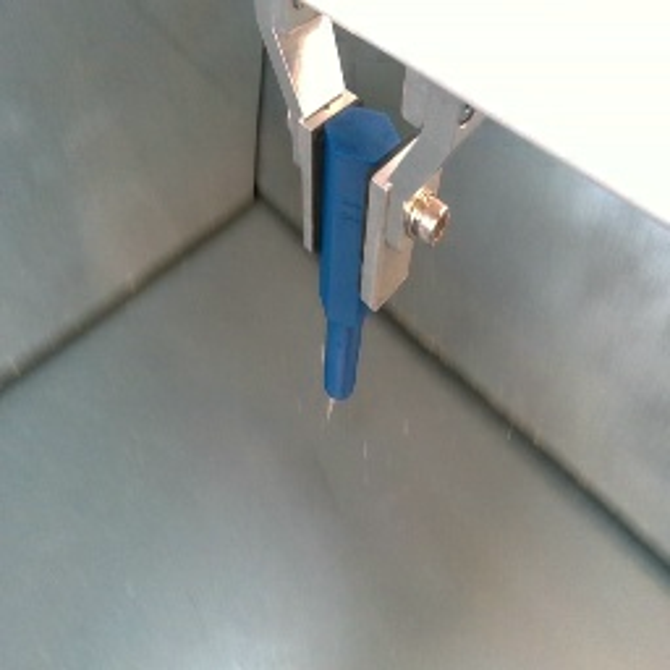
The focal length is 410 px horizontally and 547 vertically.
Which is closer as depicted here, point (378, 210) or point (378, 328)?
point (378, 210)

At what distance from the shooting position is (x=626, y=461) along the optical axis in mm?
199

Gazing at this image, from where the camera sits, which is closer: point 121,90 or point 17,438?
point 17,438

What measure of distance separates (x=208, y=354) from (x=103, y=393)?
6.2cm

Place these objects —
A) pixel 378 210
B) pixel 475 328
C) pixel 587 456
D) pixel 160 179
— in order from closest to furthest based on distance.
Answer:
pixel 378 210 → pixel 587 456 → pixel 475 328 → pixel 160 179

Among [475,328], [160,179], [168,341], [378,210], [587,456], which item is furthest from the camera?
[160,179]

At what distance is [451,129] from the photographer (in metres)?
0.10

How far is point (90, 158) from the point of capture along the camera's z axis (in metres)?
0.26

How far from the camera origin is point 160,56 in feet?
0.92

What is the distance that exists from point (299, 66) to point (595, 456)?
197 millimetres

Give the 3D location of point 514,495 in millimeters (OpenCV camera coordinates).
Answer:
(98, 62, 213)

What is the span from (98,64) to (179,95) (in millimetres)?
51

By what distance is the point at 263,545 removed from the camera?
20.0 cm

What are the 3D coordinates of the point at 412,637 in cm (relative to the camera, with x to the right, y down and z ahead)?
(3.8, 10.0, 18.1)

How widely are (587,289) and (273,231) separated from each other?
8.20 inches

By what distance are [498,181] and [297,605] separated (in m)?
0.20

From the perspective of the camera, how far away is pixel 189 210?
29.8cm

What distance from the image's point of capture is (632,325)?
0.656ft

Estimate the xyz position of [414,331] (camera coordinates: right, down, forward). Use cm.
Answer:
(5.5, -0.3, 25.6)

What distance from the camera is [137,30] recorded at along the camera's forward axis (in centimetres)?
27.0

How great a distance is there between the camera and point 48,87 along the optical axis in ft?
0.81

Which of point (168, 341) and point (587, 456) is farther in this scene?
point (168, 341)

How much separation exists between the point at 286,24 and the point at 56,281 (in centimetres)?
21.2
